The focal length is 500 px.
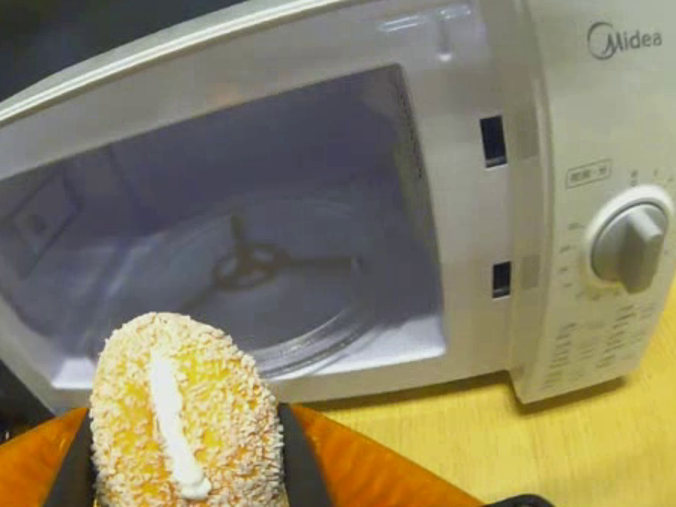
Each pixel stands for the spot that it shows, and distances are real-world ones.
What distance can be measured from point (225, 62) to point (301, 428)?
137mm

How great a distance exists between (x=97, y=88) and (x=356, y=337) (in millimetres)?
202

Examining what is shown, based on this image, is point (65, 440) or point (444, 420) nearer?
point (65, 440)

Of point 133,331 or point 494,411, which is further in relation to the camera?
point 494,411

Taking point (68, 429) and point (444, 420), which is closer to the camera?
point (68, 429)

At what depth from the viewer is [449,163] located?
186 mm

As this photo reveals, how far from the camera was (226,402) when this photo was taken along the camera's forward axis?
125mm

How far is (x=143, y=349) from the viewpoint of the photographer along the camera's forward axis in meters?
0.126

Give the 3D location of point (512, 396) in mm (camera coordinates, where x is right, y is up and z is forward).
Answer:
(115, -100, 279)

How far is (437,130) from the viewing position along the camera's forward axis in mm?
176

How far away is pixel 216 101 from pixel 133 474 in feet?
0.456

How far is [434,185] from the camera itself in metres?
0.194

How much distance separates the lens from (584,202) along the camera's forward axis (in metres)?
0.172

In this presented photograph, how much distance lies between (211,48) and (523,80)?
108 millimetres

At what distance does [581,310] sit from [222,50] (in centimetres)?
19.8

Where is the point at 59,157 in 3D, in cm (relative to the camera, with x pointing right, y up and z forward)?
(-11.2, 4.4, 16.8)

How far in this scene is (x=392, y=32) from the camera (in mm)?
151

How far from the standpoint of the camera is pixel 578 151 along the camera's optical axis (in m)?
0.159

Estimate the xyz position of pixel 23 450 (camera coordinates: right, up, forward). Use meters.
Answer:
(-0.076, -0.062, 0.097)

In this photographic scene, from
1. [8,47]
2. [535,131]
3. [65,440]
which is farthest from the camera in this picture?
[8,47]

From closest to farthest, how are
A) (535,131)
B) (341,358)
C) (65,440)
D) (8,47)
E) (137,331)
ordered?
(65,440), (137,331), (535,131), (341,358), (8,47)

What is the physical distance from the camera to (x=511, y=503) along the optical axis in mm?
83

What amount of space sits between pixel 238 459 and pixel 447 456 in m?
0.180
